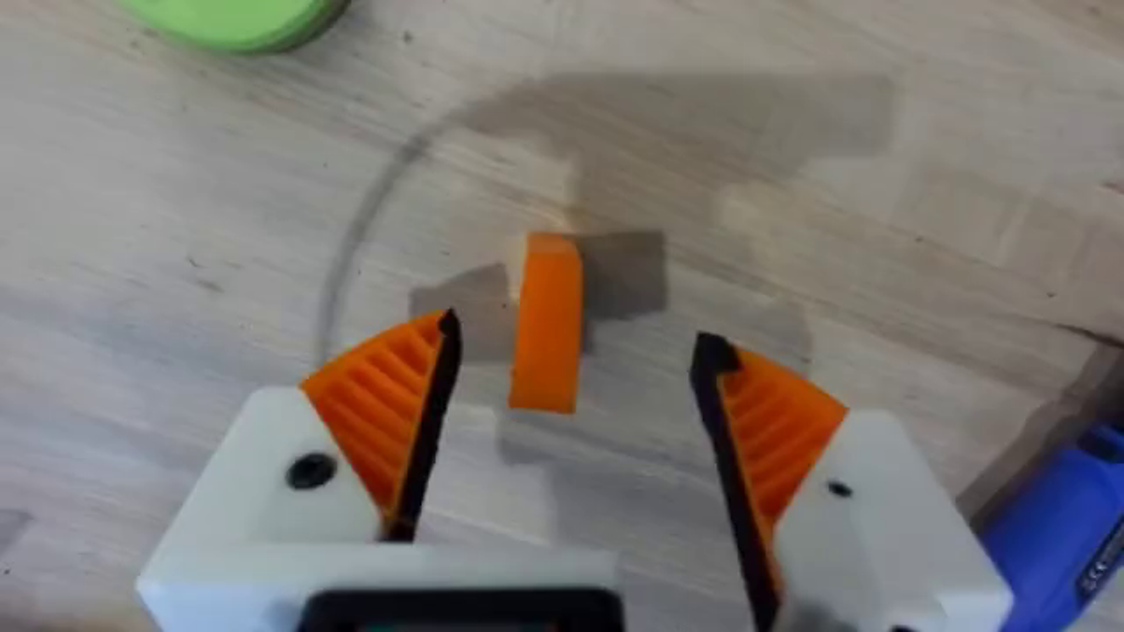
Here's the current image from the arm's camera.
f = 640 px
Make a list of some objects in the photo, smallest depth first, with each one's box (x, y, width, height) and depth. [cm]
1. orange rectangular block: [509, 233, 74, 181], 19.3 cm
2. blue plastic tool: [980, 425, 144, 207], 26.9 cm

